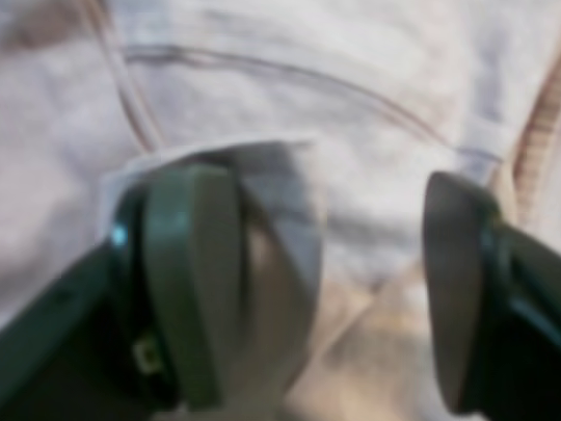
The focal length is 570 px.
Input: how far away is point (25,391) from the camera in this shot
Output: That's 67 mm.
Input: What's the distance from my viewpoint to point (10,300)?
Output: I'd say 130 mm.
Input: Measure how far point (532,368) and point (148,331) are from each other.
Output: About 57 mm apart.
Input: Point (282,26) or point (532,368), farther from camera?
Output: Point (282,26) is more distant.
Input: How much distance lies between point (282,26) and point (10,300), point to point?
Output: About 85 mm apart.
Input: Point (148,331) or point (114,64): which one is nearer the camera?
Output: Pretty sure it's point (148,331).
